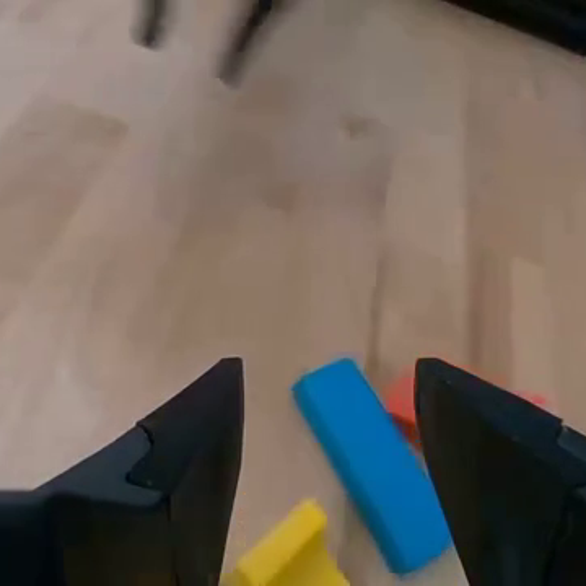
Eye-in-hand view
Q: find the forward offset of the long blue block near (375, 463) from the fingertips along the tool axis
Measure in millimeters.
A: 58
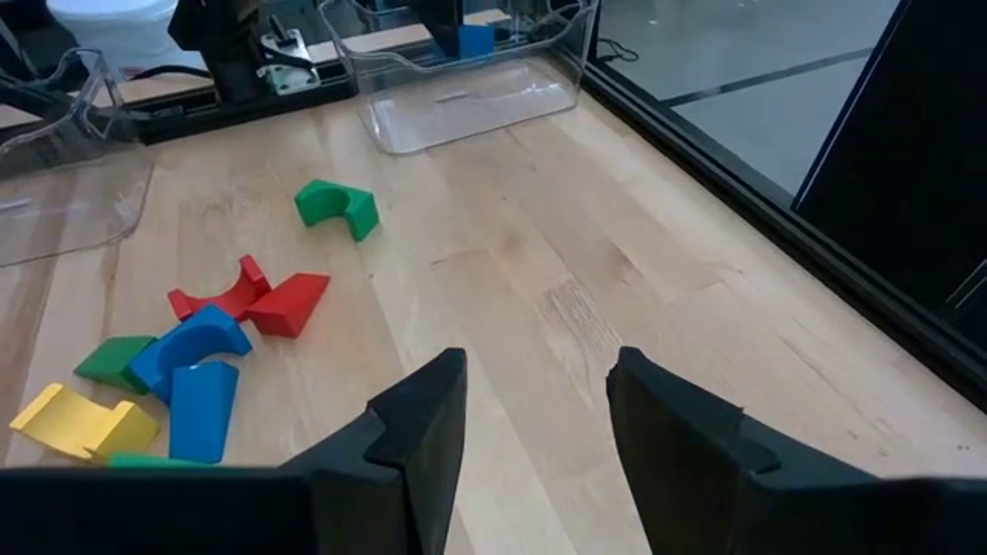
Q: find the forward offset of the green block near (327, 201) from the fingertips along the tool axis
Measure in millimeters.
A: 322
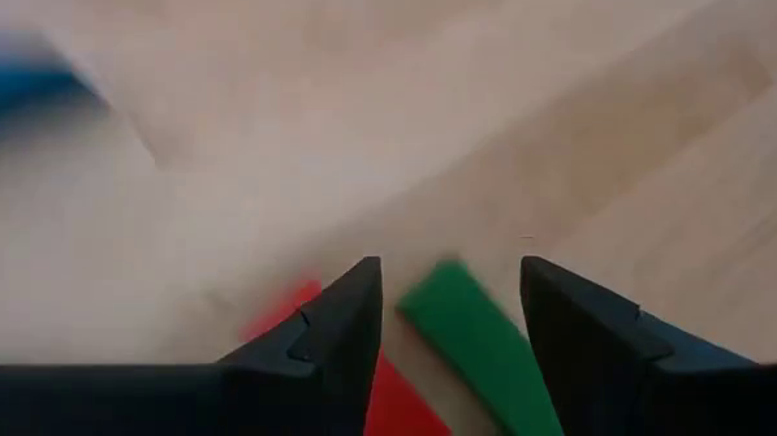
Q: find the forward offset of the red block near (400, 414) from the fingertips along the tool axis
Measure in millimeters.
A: 11
